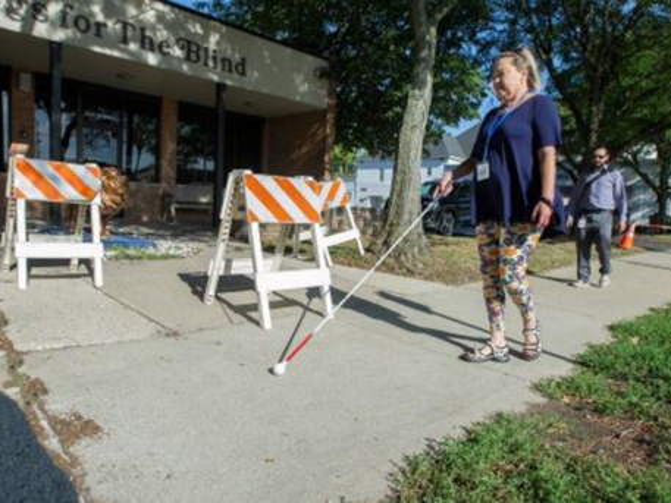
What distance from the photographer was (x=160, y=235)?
10.0 metres

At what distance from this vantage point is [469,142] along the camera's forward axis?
5455 centimetres

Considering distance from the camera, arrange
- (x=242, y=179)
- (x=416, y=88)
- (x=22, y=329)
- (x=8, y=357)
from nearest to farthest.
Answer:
(x=8, y=357)
(x=22, y=329)
(x=242, y=179)
(x=416, y=88)

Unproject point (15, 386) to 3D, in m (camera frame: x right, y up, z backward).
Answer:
(-1.58, -0.66, -2.70)

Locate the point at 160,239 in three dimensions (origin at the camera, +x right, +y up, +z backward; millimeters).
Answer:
(-2904, 197, -9189)

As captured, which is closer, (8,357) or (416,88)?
(8,357)

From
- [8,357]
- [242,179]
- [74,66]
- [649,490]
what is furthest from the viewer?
[74,66]

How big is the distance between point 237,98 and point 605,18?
9311mm

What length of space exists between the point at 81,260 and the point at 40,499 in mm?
4983

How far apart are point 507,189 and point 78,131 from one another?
1196 cm

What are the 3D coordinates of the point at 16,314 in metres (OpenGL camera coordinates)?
(-2.32, -0.46, -3.99)

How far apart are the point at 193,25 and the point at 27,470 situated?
10.9m

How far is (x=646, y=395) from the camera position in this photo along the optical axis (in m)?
3.28

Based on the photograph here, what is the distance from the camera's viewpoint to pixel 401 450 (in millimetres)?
2484

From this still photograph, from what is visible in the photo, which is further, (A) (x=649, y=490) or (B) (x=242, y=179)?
(B) (x=242, y=179)

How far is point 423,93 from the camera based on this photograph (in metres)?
7.86

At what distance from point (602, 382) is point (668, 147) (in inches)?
1260

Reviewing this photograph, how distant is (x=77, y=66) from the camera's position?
1116 centimetres

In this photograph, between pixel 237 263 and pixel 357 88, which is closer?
pixel 237 263

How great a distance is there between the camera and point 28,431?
2.28 metres

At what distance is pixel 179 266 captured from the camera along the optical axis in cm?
657

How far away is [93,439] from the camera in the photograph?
2.32m

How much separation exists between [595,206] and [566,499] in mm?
5852
